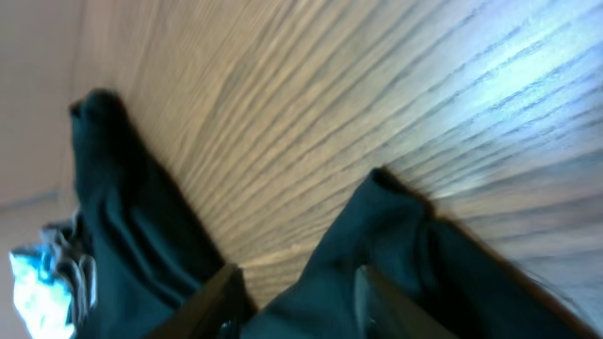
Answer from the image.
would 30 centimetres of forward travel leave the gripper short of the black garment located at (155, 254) Nope
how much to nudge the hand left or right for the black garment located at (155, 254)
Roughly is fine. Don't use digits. Thirteen centimetres left
